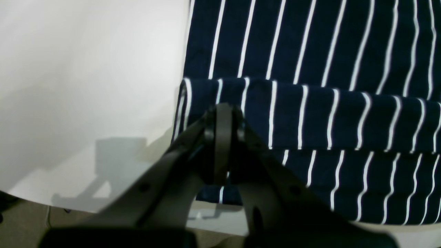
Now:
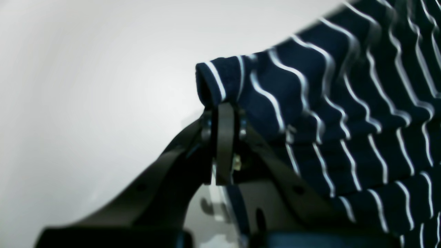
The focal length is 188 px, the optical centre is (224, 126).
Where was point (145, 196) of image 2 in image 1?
on the gripper
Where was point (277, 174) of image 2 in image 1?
on the gripper
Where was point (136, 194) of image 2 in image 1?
on the gripper
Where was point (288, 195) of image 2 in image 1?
on the gripper
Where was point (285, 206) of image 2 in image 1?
on the gripper
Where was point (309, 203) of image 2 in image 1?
on the gripper
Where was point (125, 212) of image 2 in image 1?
on the gripper
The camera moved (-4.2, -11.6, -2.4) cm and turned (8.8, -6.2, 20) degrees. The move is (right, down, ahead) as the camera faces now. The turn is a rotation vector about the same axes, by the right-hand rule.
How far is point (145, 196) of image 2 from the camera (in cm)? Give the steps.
Match in image 1: it moves with the camera, so can't triangulate
Depth by eye: about 5.8 cm
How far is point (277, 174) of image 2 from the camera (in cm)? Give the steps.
Match in image 1: it moves with the camera, so can't triangulate
Depth by eye: about 6.8 cm
